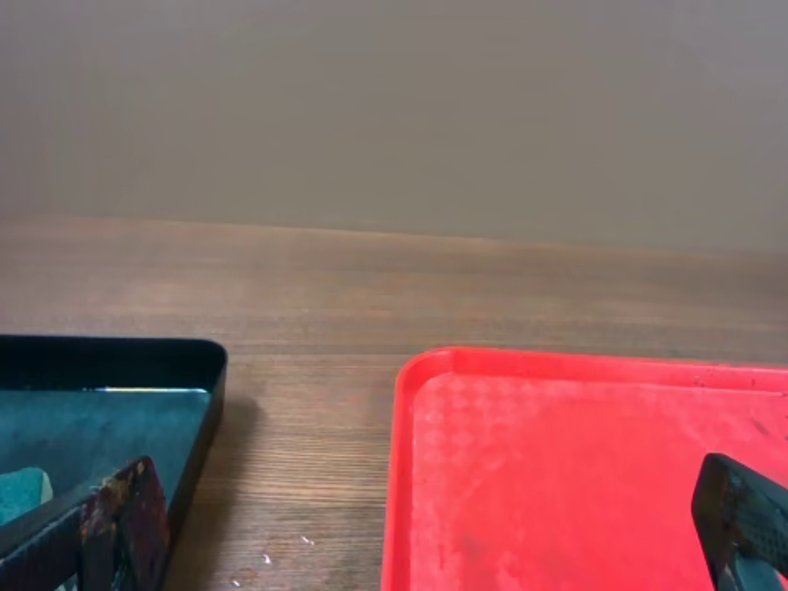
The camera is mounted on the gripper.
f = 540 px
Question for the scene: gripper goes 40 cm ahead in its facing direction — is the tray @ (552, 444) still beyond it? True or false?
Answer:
false
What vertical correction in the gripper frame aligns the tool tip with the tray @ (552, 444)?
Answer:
16.3 cm down
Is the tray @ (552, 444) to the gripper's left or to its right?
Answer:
right
